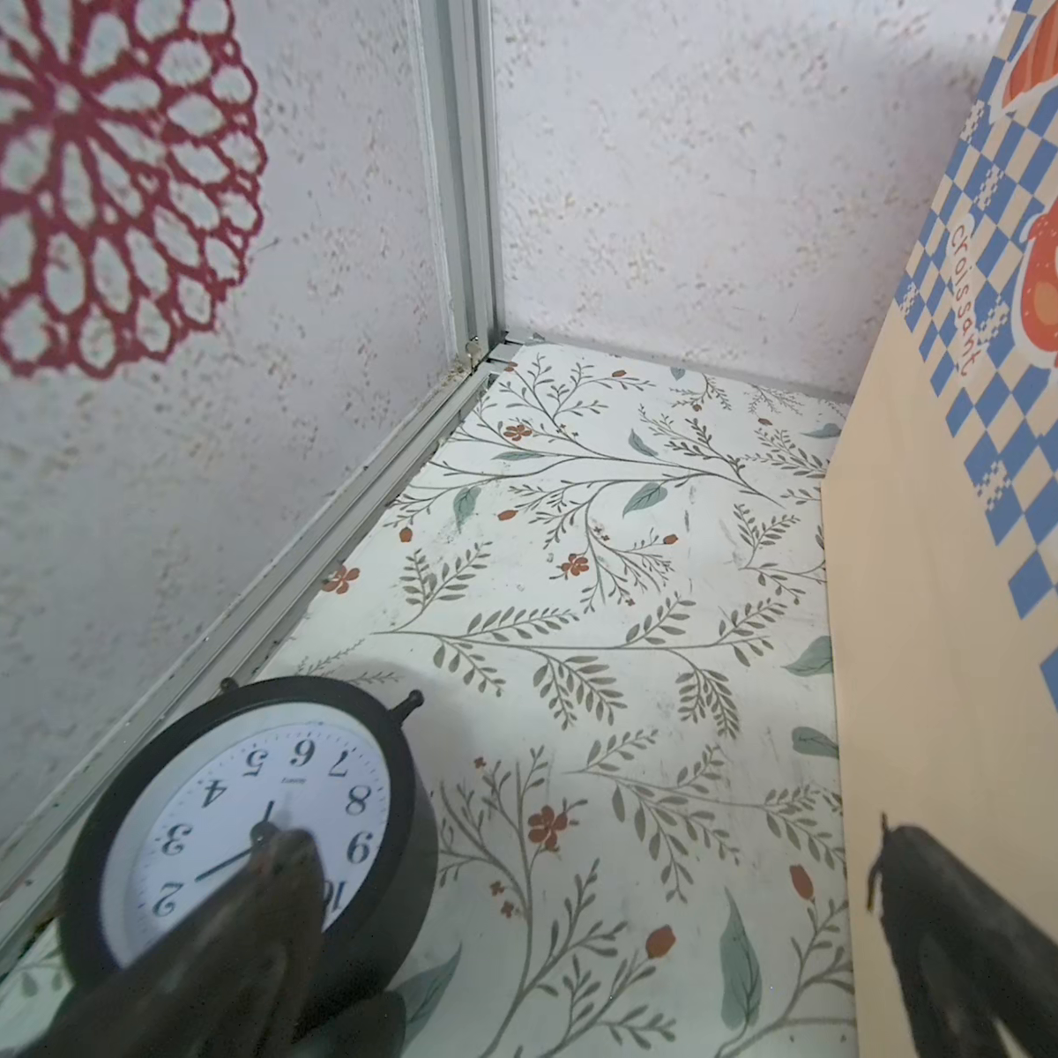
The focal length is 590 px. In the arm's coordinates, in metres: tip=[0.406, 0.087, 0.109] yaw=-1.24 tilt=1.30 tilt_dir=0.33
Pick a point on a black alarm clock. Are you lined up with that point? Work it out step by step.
Black alarm clock: pixel (292, 755)
Spot straight below the gripper: (592, 1018)
Gap right in the picture ~ -0.091 m
Gap up in the picture ~ 0.055 m
Picture right, in the arm's axes = (cos(yaw), sin(yaw)) = (cos(-1.24), sin(-1.24)) = (0.325, -0.946)
Picture up, in the arm's axes = (-sin(yaw), cos(yaw)) = (0.946, 0.325)
Move = gap right * picture right + gap up * picture up = -0.091 * (0.325, -0.946) + 0.055 * (0.946, 0.325) = (0.022, 0.104) m
Goal = tip + move = (0.406, 0.087) + (0.022, 0.104) = (0.428, 0.191) m
Length of the move = sqrt(0.022**2 + 0.104**2) = 0.106 m
Lined up (within 0.02 m)? 0.106 >= 0.02, so no
